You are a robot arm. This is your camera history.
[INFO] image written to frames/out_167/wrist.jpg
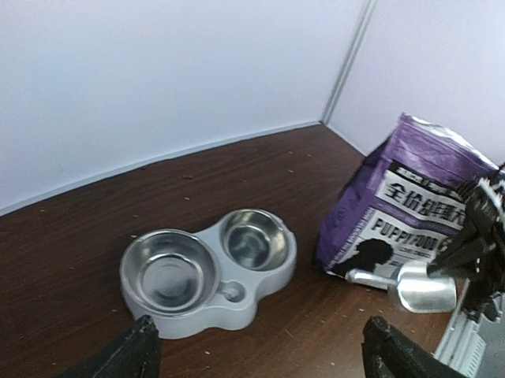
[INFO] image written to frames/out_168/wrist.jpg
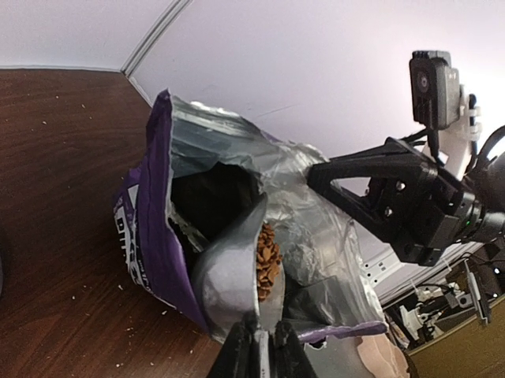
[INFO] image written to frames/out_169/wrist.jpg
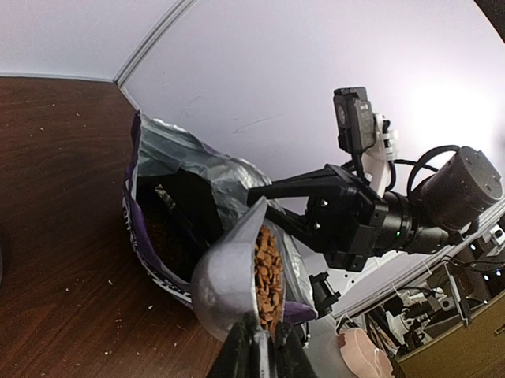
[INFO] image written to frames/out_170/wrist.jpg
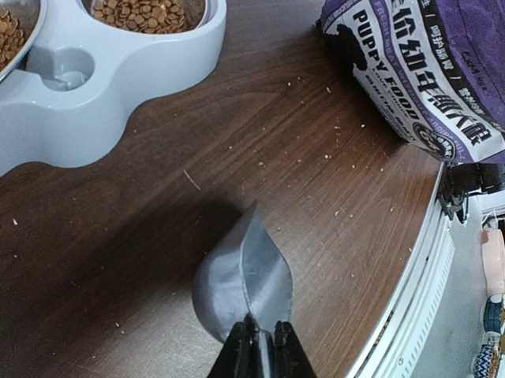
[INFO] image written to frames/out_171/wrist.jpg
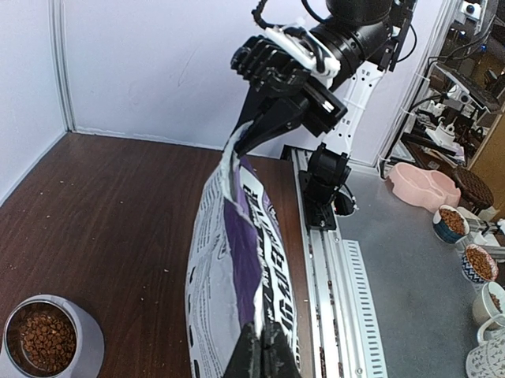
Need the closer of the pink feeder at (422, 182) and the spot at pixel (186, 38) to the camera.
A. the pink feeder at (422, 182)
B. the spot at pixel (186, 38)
B. the spot at pixel (186, 38)
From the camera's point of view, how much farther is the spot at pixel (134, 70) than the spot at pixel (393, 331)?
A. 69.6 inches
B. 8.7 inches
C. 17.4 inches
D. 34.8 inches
B. 8.7 inches
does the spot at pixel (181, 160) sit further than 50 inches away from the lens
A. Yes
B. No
B. No
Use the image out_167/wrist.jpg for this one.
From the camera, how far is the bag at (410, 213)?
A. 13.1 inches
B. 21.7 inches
A. 13.1 inches
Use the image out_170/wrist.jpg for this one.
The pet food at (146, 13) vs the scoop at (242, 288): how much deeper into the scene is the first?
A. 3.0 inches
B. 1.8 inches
A. 3.0 inches
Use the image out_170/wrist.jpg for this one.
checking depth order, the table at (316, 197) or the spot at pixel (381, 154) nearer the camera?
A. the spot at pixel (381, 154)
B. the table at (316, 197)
B. the table at (316, 197)
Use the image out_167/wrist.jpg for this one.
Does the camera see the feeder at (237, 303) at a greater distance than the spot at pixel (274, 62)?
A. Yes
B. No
B. No
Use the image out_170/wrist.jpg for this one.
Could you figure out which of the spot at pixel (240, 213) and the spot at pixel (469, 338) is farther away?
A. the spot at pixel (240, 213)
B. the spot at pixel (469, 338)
B. the spot at pixel (469, 338)
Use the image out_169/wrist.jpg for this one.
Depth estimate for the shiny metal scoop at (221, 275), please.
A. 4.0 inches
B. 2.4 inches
A. 4.0 inches
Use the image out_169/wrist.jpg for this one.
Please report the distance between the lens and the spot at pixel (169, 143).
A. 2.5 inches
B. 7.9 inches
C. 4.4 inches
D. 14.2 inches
B. 7.9 inches
